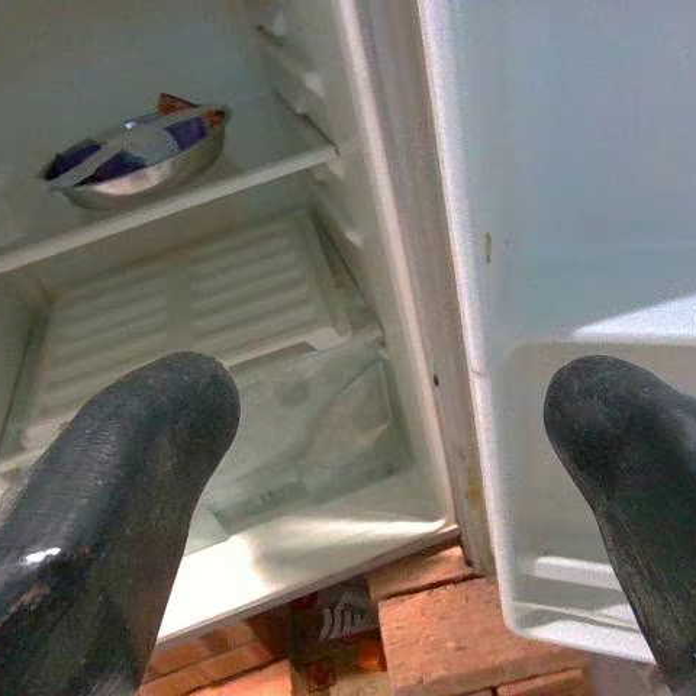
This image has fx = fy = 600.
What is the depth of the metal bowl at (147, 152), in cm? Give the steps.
Real span: about 15.0 cm
Edges: (69, 198), (226, 107)
Span in pixels = sqrt((226 - 69)^2 + (198 - 107)^2) = 181 px
Distance = focal length * real span / span in pixels = 600 * 15.0 / 181 = 49.7 cm
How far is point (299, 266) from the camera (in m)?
0.646
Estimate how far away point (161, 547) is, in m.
0.076
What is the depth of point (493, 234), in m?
0.278
